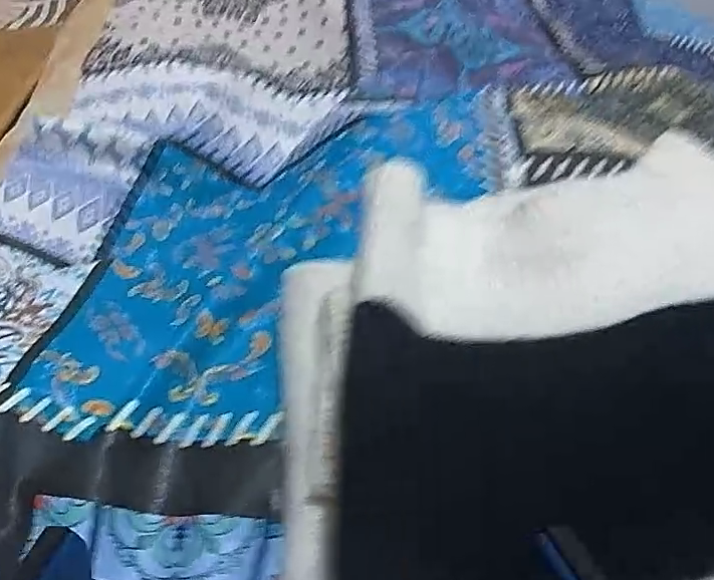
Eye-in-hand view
The spot at pixel column 578, row 262 and the folded cream-and-navy sweater near column 656, row 425 sit about 8.8 cm from each other.
distance from the spot at pixel column 309, row 13 to the spot at pixel column 21, row 426 is roughly 44.4 cm
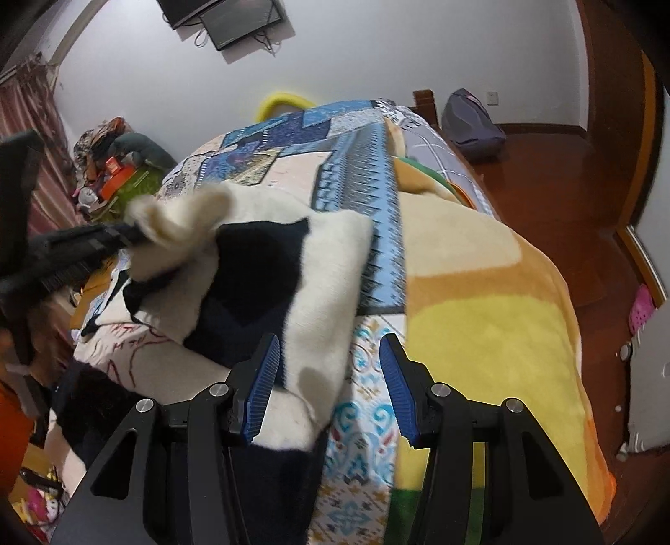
The blue patterned quilt near column 360, row 176 and the grey bag near column 470, row 121 sit about 118.2 cm from each other.
distance from the spot at pixel column 270, row 160 to the spot at pixel column 235, row 104 is roughly 126.2 cm
